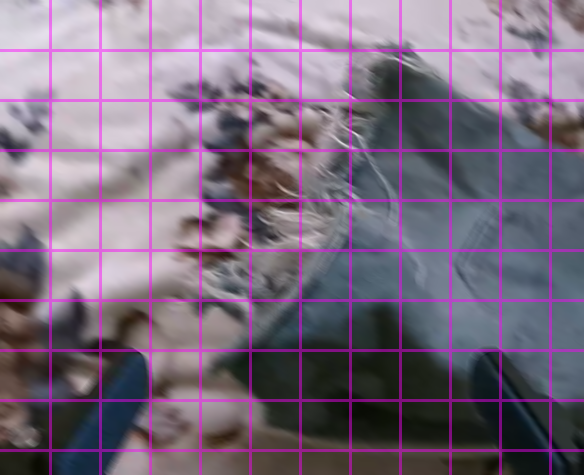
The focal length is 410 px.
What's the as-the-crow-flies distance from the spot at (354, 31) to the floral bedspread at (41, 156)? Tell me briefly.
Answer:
The distance is about 38.1 centimeters.
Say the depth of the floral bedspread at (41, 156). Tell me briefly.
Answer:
33.5 centimeters, roughly.
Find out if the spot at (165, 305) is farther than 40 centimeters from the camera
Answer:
No
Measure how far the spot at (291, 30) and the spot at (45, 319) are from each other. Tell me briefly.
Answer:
Roughly 40.0 centimeters.
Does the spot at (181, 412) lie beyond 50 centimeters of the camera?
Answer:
No
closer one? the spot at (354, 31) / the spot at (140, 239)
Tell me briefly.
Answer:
The spot at (140, 239), by the look of it.
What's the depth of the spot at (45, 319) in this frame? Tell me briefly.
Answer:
I'd estimate 28.1 centimeters.
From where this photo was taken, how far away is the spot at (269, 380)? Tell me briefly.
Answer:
18.5 centimeters or so.
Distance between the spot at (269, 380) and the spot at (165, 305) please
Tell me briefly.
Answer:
Somewhere around 14.4 centimeters.
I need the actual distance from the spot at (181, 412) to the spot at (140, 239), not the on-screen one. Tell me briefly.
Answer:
It's about 14.2 centimeters.
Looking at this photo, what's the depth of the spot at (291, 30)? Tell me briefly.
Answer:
43.4 centimeters from the camera.
